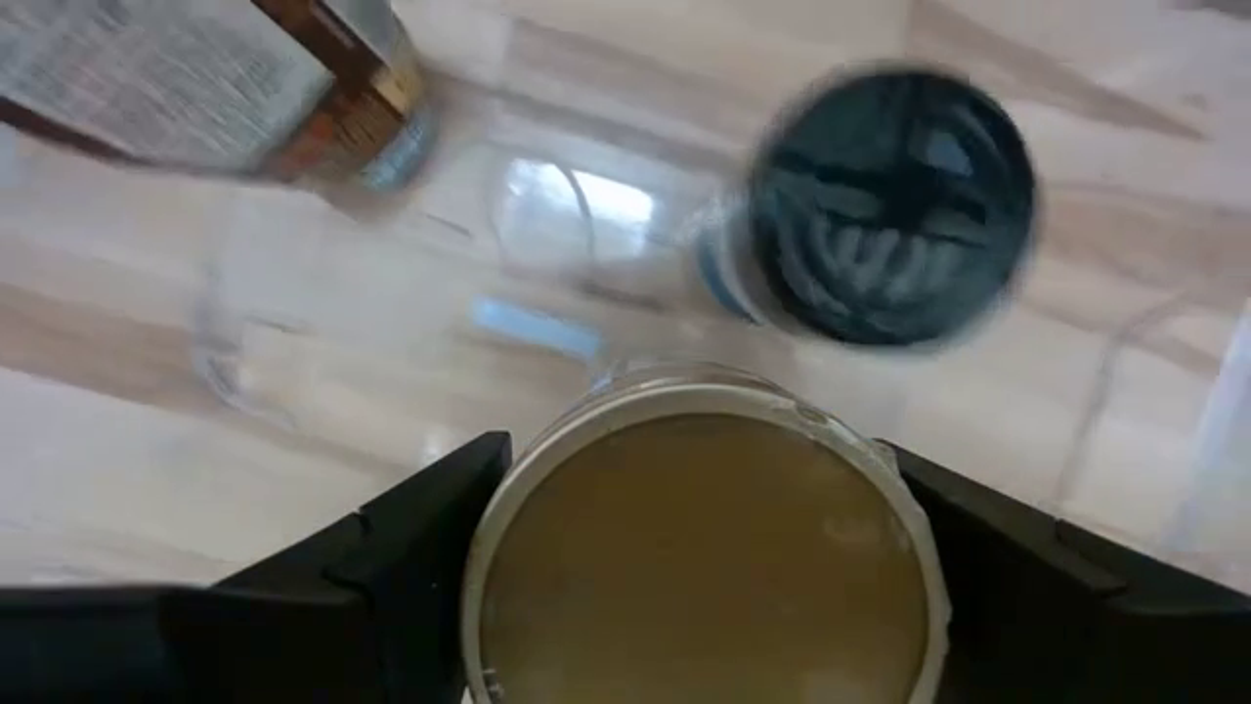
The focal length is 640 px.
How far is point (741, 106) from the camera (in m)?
0.200
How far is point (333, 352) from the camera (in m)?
0.208
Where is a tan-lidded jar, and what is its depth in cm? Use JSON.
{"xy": [700, 568], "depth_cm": 7.5}
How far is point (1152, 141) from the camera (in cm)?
20.0
